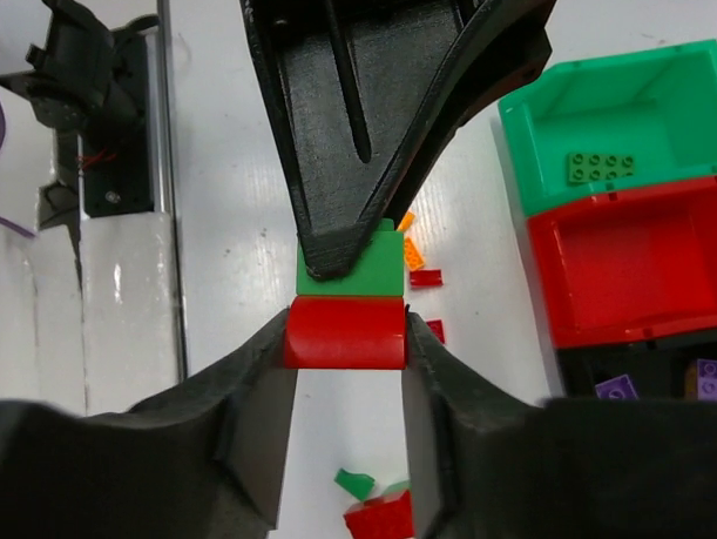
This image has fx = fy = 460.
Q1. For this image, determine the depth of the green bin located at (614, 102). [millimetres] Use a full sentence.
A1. In camera coordinates, the green bin located at (614, 102) has a depth of 456 millimetres.

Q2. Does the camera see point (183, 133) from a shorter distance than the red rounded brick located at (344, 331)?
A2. No

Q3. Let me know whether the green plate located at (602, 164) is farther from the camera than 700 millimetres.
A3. No

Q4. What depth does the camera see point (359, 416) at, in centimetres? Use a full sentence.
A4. From the lens, point (359, 416) is about 43.1 centimetres away.

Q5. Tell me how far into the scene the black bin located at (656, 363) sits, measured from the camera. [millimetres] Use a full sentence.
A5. The distance between the lens and the black bin located at (656, 363) is 420 millimetres.

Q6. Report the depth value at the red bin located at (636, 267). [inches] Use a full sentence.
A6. The camera sees the red bin located at (636, 267) at a depth of 17.2 inches.

